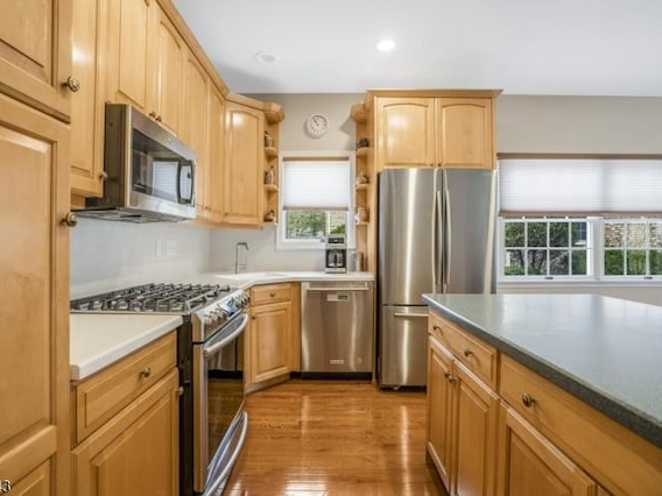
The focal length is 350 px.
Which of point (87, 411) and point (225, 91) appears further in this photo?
point (225, 91)

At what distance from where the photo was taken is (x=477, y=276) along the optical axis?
9.53 ft

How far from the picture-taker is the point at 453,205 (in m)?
2.89

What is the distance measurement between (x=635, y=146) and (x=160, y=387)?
4.73 meters

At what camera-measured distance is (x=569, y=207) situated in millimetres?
3663

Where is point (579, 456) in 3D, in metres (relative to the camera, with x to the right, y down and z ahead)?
(0.53, 0.45, 0.77)

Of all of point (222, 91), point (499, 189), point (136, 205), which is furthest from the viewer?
point (499, 189)

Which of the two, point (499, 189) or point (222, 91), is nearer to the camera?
point (222, 91)

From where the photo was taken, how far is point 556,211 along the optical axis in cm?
366

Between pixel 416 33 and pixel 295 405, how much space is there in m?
2.88

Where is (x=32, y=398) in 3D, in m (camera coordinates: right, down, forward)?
(-0.60, 0.30, 0.69)

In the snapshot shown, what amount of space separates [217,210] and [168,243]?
0.45m

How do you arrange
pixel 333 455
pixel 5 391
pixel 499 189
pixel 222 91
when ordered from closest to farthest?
pixel 5 391, pixel 333 455, pixel 222 91, pixel 499 189

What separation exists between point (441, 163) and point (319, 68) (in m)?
1.35

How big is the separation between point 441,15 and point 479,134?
3.47ft

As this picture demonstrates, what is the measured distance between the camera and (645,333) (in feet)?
3.69

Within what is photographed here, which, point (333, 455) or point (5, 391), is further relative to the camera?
point (333, 455)

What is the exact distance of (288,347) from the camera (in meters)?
2.98

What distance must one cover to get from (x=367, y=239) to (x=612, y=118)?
9.31ft

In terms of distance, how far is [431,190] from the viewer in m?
2.88

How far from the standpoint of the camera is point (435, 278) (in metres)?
2.88

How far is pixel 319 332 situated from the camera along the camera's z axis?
2995 mm

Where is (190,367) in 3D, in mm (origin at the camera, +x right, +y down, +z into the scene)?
(-570, 483, 1405)
